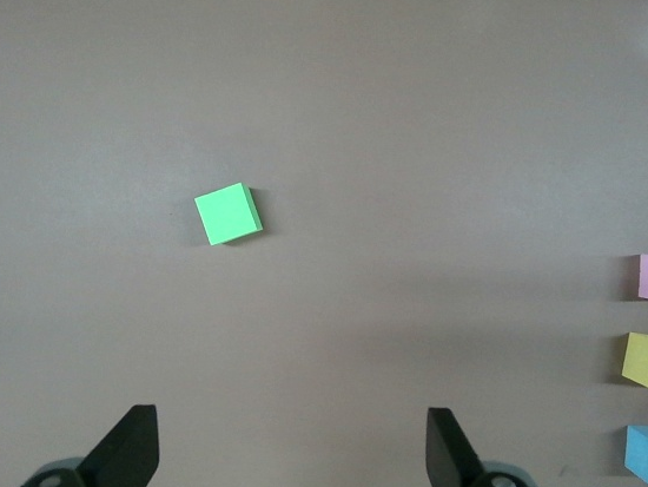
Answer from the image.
Prompt: Less than 0.3 m from the camera: is that where the spot at (640, 97) is? Answer yes or no.
Response: No

Prompt: In this picture, how far from the camera is the spot at (527, 177) (meters)?
Response: About 0.622 m

Prompt: Between the spot at (432, 74) and the spot at (643, 38), how far is it (meters)?
Response: About 0.288 m

Prompt: If I'm looking through this camera, how far away is the spot at (643, 38) (meters)?
Response: About 0.621 m

